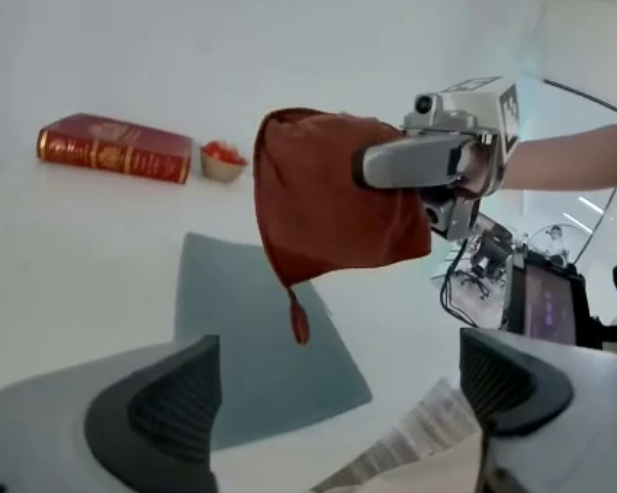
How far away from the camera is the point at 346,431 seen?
0.510ft

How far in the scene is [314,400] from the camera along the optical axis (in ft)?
0.546

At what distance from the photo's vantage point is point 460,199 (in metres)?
0.165

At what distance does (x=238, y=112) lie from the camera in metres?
0.493

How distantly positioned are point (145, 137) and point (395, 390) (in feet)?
1.938

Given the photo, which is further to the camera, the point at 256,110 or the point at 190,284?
the point at 256,110

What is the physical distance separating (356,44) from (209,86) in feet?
1.378

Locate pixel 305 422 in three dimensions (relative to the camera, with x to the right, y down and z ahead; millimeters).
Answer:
(-6, 140, 149)

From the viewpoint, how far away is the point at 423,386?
221 mm

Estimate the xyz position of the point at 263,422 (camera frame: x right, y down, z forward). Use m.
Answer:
(-0.036, 0.128, 0.137)

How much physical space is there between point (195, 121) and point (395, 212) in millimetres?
552

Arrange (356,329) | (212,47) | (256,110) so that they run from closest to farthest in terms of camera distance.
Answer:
(356,329), (212,47), (256,110)

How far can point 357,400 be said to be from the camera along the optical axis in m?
0.181

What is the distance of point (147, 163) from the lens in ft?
1.099

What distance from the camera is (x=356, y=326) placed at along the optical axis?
27.8 cm

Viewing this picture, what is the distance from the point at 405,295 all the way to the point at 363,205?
0.341 m

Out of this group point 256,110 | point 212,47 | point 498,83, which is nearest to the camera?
point 498,83

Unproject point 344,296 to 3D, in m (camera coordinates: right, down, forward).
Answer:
(0.054, 0.076, 0.324)

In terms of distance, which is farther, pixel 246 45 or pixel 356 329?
pixel 246 45

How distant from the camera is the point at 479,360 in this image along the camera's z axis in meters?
0.078

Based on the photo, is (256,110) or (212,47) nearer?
(212,47)

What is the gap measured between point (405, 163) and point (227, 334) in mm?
196

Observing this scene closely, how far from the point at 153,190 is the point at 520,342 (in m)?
0.466
